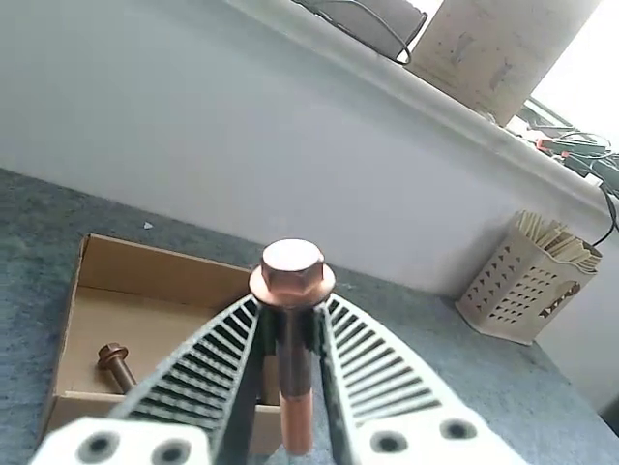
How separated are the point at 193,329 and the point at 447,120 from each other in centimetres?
36.9

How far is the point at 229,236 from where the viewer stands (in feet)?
1.788

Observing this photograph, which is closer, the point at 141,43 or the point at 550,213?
the point at 141,43

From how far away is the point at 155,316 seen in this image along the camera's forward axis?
37.5 centimetres

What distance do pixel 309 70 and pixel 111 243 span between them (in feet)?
0.857

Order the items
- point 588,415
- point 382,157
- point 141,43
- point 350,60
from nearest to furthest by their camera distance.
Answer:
point 141,43 → point 350,60 → point 382,157 → point 588,415

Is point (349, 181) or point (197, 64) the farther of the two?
point (349, 181)

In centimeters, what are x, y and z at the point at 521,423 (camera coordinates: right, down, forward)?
(24.4, 22.0, 50.3)

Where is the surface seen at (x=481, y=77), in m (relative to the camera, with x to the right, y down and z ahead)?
(0.212, -0.192, 0.542)

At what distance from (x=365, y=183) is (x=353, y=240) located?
0.287 feet

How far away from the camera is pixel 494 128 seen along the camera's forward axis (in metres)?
0.529

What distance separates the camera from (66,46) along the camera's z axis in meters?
0.400

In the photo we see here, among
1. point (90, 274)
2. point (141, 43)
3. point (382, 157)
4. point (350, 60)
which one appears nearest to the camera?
point (90, 274)

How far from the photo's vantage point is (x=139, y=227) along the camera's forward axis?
0.475m

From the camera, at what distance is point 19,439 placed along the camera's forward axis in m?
0.249

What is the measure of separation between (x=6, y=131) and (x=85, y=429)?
45.7 centimetres

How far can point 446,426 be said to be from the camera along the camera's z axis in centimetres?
7.7

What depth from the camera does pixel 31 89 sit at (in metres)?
0.413

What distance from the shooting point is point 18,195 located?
16.79 inches

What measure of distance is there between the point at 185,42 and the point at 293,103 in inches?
4.84

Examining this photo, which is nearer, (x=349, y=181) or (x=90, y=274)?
(x=90, y=274)

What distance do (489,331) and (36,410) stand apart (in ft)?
1.955

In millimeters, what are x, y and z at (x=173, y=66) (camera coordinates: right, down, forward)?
(-133, -162, 429)
